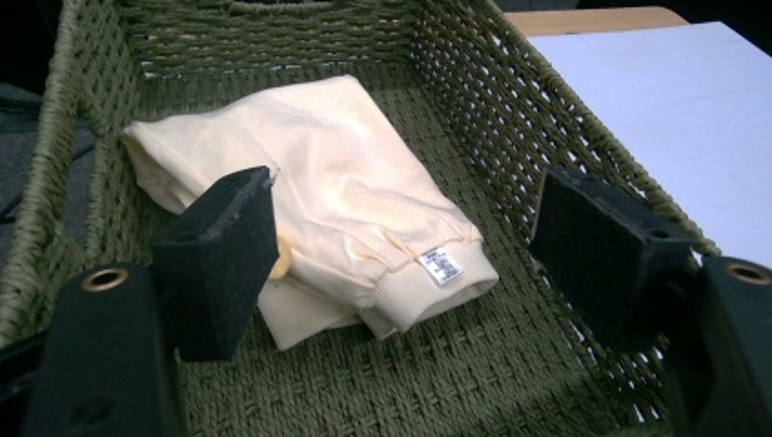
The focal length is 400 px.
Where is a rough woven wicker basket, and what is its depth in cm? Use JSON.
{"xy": [499, 368], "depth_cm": 23.8}
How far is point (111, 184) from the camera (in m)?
0.21
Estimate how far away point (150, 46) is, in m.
0.32
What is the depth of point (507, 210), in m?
0.30
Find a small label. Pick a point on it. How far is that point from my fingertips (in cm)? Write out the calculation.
Where the fingertips would meet: at (403, 201), depth ~ 10.8 cm
Small label: at (443, 268), depth ~ 22.3 cm
Ahead = object depth - fingertip depth = 22.3 - 10.8 = 11.5 cm
Right of the fingertips ~ 2.7 cm
Down from the fingertips ~ 3.3 cm
Total distance = sqrt(ahead**2 + right**2 + down**2) = sqrt(11.5**2 + 2.7**2 + 3.3**2) = 12.3 cm
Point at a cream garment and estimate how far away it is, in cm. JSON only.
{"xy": [390, 264], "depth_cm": 20.9}
